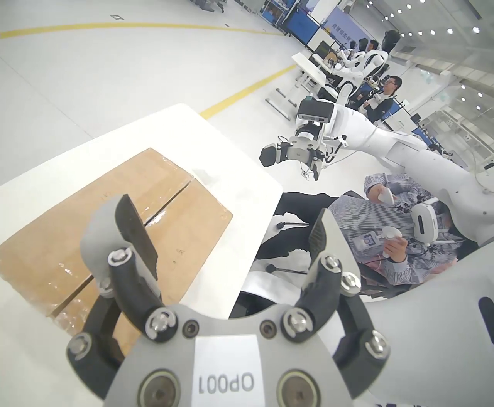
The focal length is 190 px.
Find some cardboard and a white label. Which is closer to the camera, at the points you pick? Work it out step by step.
Cardboard: pixel (41, 263), depth: about 22.1 cm
White label: pixel (227, 376), depth: about 4.8 cm
Depths: 4.8 < 22.1
Answer: white label
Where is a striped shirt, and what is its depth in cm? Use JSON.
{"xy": [373, 216], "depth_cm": 82.5}
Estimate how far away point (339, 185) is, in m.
2.77
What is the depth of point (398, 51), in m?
5.63
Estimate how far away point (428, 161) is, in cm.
47.7
